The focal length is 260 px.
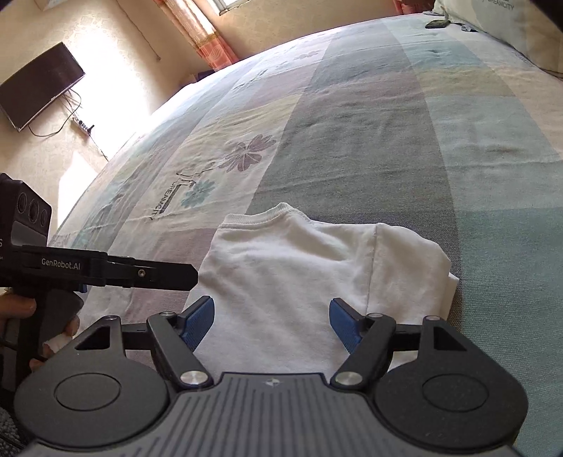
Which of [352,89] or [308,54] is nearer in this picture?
[352,89]

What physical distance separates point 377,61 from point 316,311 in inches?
22.72

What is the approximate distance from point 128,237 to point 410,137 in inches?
20.03

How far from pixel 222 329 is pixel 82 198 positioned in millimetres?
1240

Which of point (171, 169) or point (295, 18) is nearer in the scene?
point (171, 169)

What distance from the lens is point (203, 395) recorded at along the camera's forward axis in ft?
0.16

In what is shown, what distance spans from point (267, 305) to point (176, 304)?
145 mm

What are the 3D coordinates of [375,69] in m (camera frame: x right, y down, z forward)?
(0.217, -0.361, 0.433)

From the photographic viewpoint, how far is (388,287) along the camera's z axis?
163 mm

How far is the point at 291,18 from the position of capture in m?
1.70

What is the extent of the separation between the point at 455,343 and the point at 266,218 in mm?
221

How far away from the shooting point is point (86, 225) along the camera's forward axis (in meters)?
0.70

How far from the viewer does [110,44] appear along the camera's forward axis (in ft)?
4.97

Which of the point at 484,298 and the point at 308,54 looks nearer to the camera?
the point at 484,298

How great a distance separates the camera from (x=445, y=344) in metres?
0.07

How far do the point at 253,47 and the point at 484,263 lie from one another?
2709 mm

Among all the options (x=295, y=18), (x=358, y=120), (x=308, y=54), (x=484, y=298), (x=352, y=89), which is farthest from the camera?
(x=295, y=18)

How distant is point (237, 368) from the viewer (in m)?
0.18

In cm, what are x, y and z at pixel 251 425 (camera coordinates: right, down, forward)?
(-0.4, 3.4, 4.0)

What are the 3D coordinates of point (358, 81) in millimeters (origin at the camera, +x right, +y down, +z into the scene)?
(169, -315, 425)

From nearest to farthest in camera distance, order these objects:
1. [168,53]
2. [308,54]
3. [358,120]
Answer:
1. [358,120]
2. [308,54]
3. [168,53]

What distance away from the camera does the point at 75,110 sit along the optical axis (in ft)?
4.60

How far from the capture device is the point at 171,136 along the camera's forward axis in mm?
758
